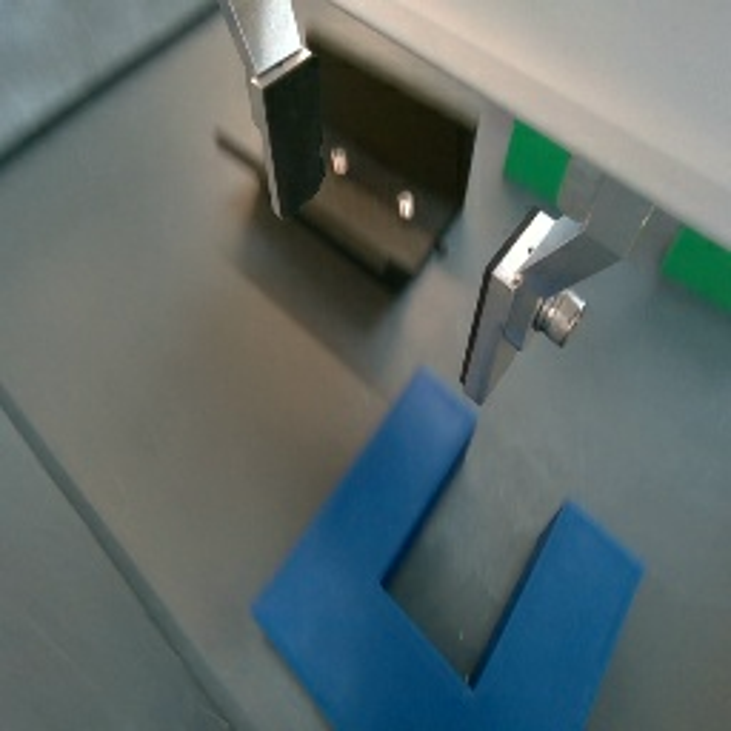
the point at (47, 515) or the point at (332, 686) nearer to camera The point at (332, 686)
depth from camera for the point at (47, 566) 17.0cm
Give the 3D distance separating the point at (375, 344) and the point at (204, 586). 11.9cm
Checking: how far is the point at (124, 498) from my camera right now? 20.3cm
